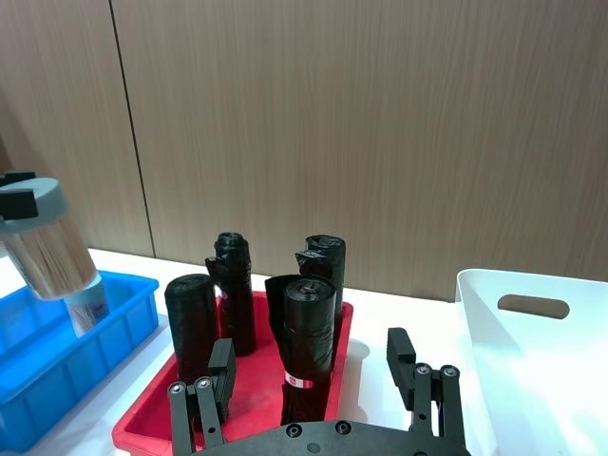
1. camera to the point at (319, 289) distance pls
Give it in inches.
Around 13.1 inches.
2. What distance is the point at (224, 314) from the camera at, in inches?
It's 18.4 inches away.
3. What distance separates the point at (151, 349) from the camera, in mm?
Close to 502 millimetres.
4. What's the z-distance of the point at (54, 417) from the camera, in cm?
38.7 centimetres or so.
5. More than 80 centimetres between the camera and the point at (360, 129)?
Nope
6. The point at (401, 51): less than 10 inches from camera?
Nope
